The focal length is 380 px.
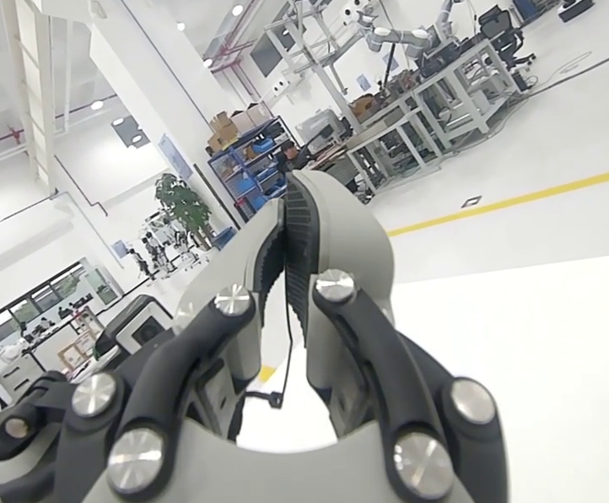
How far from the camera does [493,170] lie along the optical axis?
9.721 ft

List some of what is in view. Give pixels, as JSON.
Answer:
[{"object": "strap", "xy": [290, 327]}]

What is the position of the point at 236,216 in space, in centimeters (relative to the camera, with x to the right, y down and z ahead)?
(-107.2, -58.8, 577.0)

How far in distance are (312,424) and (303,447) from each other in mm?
33

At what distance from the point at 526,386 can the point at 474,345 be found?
82 millimetres

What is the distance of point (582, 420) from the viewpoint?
33.4 centimetres

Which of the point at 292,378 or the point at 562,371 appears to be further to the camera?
the point at 292,378

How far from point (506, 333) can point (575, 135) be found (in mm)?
2820

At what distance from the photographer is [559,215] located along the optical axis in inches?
76.79

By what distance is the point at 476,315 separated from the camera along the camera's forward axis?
506 mm

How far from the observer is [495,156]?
10.307ft

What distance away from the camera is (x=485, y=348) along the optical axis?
45.4 cm

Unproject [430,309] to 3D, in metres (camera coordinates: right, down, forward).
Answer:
(0.181, 0.078, 0.577)

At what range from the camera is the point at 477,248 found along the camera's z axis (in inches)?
84.99

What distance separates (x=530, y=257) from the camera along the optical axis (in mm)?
1815

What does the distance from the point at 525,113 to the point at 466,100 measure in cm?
54.2
